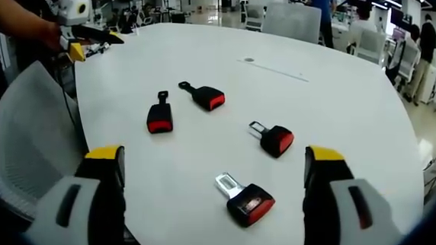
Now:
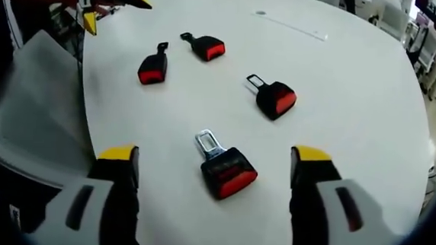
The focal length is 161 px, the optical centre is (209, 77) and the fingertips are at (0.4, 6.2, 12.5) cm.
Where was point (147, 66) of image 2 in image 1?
[154, 116]
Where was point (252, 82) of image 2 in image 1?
[255, 128]
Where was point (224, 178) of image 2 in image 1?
[249, 209]
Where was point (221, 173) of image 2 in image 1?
[246, 206]
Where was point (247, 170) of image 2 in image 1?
[267, 199]
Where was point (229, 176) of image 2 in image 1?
[253, 207]
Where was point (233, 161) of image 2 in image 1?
[254, 194]
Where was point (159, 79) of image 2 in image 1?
[168, 129]
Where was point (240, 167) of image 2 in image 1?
[261, 198]
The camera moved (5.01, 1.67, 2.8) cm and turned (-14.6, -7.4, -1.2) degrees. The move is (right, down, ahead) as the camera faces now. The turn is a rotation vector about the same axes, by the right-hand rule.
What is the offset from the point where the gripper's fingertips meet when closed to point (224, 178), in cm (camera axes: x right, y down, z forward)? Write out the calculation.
Match in image 1: (249, 209)
Lens distortion: too large to triangulate
Depth by eye ≈ 13.4 cm
Right of the camera ≈ 1.5 cm
Down from the camera ≈ 9.8 cm
From the fingertips = (right, down, depth) − fingertips = (1.5, 9.8, 13.4) − (0.4, 6.2, 12.5) = (1.1, 3.6, 0.9) cm
Would closing now pinch that exact spot? no
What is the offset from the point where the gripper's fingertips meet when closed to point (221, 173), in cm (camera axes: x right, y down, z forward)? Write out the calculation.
Match in image 1: (246, 206)
Lens distortion: too large to triangulate
Depth by eye ≈ 13.9 cm
Right of the camera ≈ 1.2 cm
Down from the camera ≈ 9.5 cm
From the fingertips = (right, down, depth) − fingertips = (1.2, 9.5, 13.9) − (0.4, 6.2, 12.5) = (0.8, 3.3, 1.4) cm
Would closing now pinch that exact spot? no
